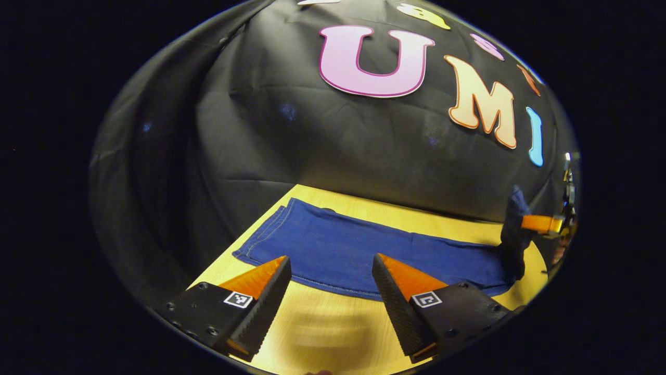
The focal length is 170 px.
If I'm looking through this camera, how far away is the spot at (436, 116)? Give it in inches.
around 13.3 inches

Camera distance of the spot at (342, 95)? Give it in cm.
around 36.3 centimeters

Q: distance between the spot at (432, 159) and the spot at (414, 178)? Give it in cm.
around 8.1 centimeters

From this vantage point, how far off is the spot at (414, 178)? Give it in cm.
around 42.5 centimeters

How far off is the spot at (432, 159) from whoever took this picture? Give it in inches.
around 15.3 inches

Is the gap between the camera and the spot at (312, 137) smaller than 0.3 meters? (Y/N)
N

